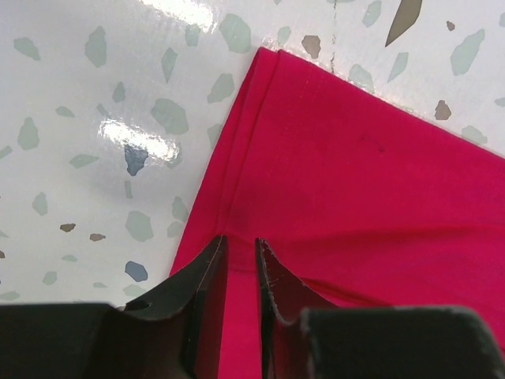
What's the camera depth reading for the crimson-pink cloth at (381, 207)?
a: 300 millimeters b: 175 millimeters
b: 175 millimeters
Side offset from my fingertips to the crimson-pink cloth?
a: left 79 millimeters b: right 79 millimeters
b: right 79 millimeters
